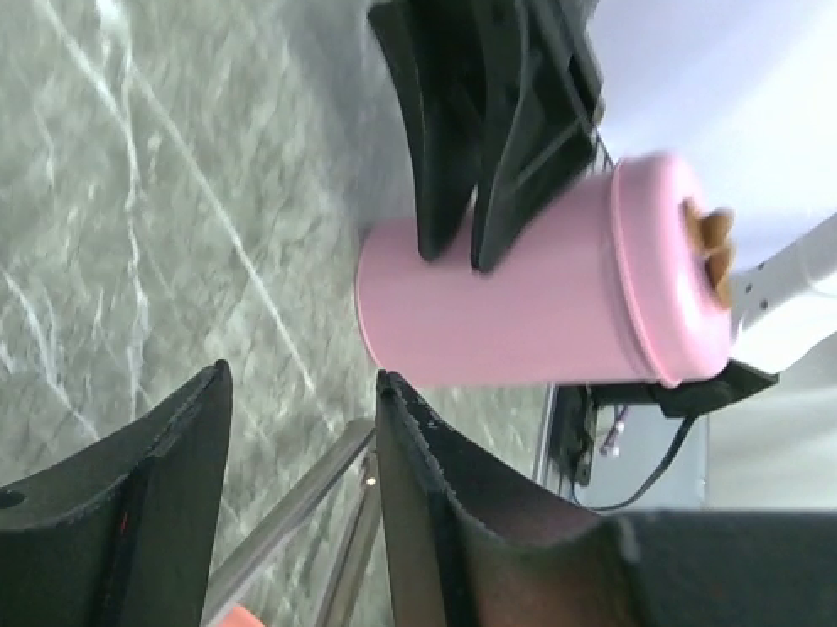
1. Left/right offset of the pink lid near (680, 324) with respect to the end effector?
right 151mm
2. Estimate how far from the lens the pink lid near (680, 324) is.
273mm
